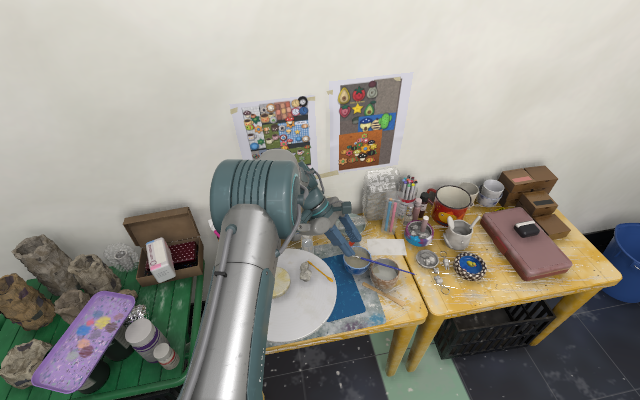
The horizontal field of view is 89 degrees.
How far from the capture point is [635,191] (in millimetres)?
1420

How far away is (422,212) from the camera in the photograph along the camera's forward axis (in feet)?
3.718

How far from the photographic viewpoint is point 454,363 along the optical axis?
1297mm

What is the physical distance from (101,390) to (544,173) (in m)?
1.470

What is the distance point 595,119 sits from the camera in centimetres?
108.3

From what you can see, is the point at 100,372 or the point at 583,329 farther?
the point at 583,329

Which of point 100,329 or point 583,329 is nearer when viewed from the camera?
point 100,329

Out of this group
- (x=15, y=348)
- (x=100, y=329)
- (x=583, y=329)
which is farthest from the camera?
(x=583, y=329)

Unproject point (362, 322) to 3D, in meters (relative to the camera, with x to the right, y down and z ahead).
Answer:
(0.115, 0.331, 0.889)

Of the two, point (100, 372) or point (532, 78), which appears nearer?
point (100, 372)

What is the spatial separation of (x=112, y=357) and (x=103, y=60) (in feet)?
2.346

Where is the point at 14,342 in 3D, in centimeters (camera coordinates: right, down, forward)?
(-83.7, 39.1, 90.1)

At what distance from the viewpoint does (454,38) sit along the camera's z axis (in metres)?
0.809

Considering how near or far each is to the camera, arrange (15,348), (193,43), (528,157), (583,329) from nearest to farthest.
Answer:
(193,43) → (15,348) → (528,157) → (583,329)

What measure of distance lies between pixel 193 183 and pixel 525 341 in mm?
1398

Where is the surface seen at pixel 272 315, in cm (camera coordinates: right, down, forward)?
(-12.1, 29.5, 84.0)

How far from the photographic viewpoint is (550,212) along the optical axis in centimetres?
110.1

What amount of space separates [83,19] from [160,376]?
2.700 feet

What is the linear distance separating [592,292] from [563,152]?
0.478 m

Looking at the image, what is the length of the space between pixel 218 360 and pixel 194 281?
107.5cm

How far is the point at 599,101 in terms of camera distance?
103.3 cm

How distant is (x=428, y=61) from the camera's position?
0.838 meters

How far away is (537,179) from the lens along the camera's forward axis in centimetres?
112.1
